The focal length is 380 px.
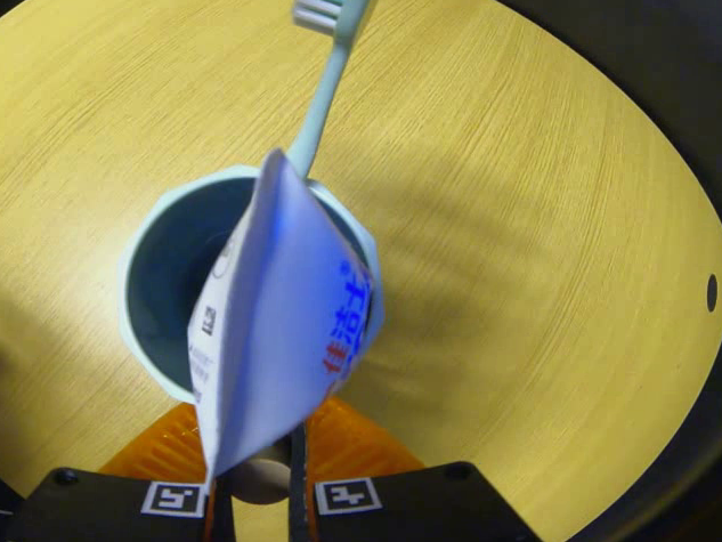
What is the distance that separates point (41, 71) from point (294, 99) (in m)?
0.318

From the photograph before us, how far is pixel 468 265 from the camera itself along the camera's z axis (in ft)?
1.090

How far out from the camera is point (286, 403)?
0.076m

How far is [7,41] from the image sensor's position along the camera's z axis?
21.0 cm

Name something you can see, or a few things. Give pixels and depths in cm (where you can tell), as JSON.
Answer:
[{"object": "tube", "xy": [273, 321]}, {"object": "cup", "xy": [170, 286], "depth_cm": 11.3}, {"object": "toothbrush", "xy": [354, 6], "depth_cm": 7.9}]

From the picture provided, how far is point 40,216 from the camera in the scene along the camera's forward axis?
0.238 metres

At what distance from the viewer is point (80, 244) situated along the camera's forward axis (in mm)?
249

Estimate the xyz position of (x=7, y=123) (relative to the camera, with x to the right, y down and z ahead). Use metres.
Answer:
(-0.380, -0.179, 0.225)

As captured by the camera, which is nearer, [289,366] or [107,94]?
[289,366]

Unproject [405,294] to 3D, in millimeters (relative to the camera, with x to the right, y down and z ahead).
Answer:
(39, 24, 313)

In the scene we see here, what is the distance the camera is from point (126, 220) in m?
0.260

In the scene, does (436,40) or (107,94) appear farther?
(436,40)

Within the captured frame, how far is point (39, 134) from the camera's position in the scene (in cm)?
24.0

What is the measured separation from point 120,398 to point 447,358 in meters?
0.290

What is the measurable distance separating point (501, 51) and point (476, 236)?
291 millimetres

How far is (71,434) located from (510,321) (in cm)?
43.5

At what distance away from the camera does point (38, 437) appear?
0.219 metres
